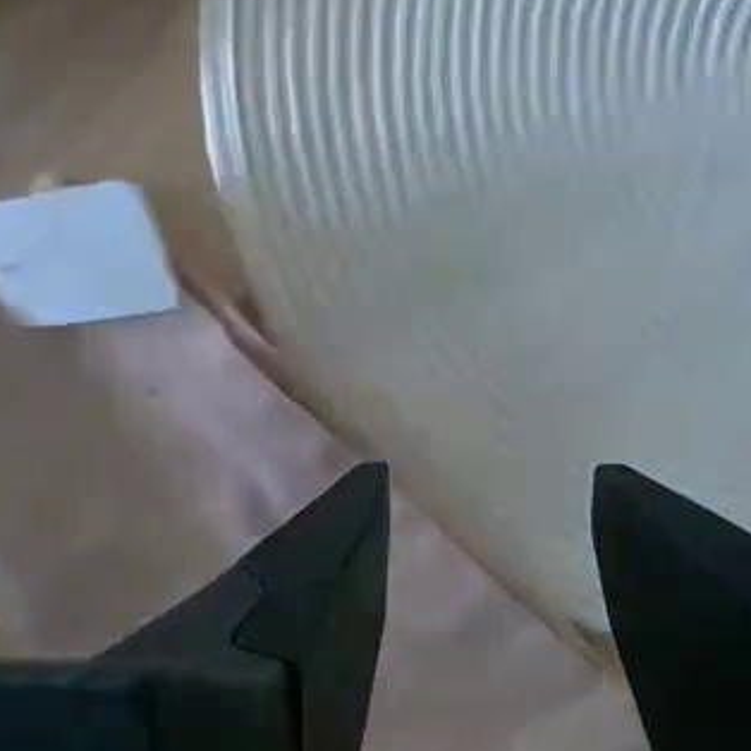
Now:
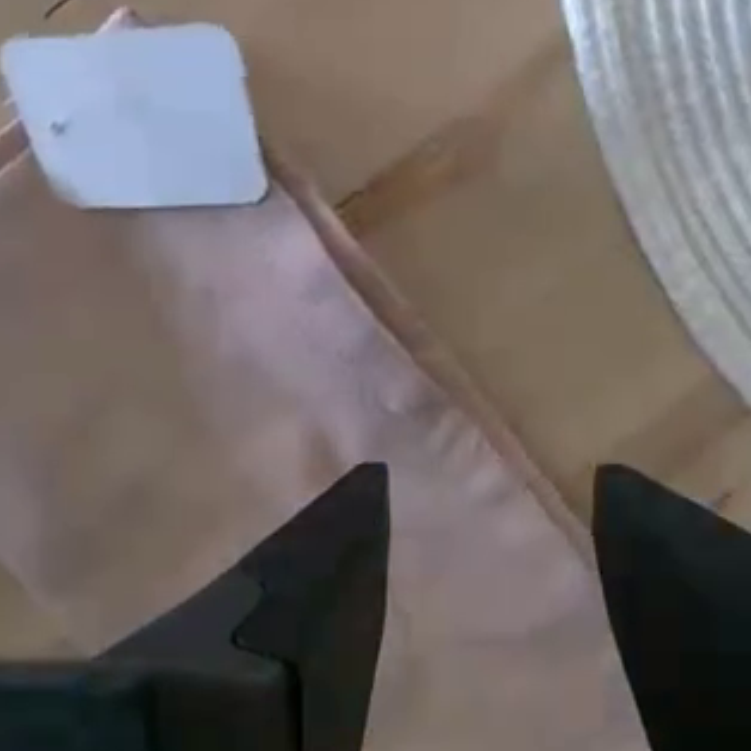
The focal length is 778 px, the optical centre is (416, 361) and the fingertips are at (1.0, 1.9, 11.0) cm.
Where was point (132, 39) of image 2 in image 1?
[60, 196]
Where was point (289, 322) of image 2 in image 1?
[214, 402]
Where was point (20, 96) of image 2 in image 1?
out of view
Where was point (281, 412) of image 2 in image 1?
[218, 475]
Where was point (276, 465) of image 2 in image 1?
[220, 520]
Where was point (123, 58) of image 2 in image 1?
[54, 211]
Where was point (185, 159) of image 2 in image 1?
[107, 282]
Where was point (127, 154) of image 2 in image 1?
[67, 280]
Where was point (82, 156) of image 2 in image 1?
[32, 286]
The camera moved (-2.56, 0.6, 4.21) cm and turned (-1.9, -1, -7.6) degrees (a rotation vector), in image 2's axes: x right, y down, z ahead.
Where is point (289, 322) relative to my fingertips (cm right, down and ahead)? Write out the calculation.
Match in image 1: (214, 402)
Lens distortion: small
Corrected for the turn = (214, 402) rotated by (1.9, 1, 7.6) degrees = (227, 350)
Shift in x = 227 - 289 = -62 px
Pixels from centre = 227 - 416 = -189 px
Depth = (focal length * move right - pixels from centre * move ahead) / shift = (778 * (-2.56) - (-189) * 4.21) / (-62) = (-1991.68 - (-795.69)) / (-62) = -1195.99 / (-62) = 19.3 cm
Right of the camera = (x - centre x) * depth / focal length = (289 - 416) * 19.3 / 778 = -3.2 cm
Down from the camera = (y - centre y) * depth / focal length = (322 - 361) * 19.3 / 778 = -1.0 cm
From the fingertips = (right, down, depth) - fingertips = (-3.2, -1.0, 19.3) - (1.0, 1.9, 11.0) = (-4.2, -2.9, 8.3) cm
Between the fingers? no
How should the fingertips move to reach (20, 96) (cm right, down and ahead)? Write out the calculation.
Match in image 1: out of view, so can't triangulate
Depth ≈ 16.4 cm
Right of the camera = (x - centre x) * depth / focal length = (20 - 416) * 16.4 / 778 = -8.3 cm
Down from the camera = (y - centre y) * depth / focal length = (96 - 361) * 16.4 / 778 = -5.6 cm
From the fingertips = (right, down, depth) - fingertips = (-8.3, -5.6, 16.4) - (1.0, 1.9, 11.0) = (-9.3, -7.5, 5.4) cm
Between the fingers? no
